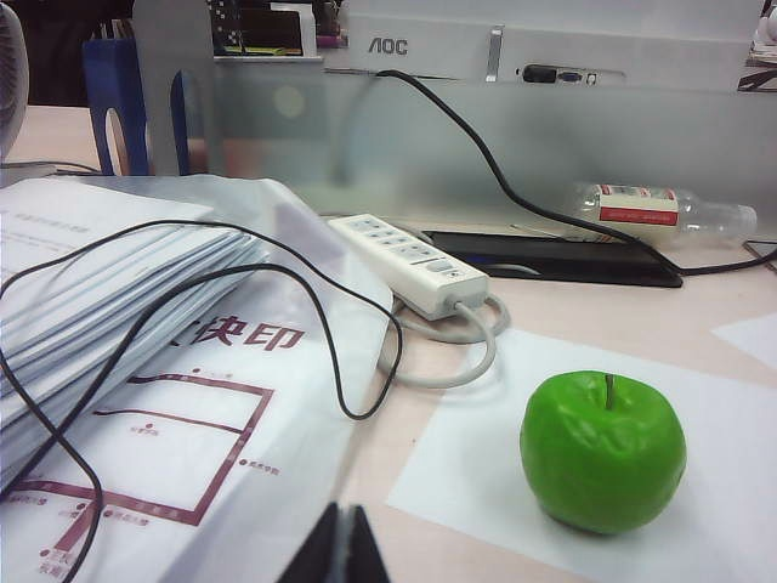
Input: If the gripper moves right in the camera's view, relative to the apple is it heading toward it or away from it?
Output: toward it
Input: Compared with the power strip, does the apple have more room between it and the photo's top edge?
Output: yes
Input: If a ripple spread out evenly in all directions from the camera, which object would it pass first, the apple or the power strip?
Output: the apple
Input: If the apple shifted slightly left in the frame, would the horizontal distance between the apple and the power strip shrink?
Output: yes
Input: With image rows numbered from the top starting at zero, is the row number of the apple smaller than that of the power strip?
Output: no
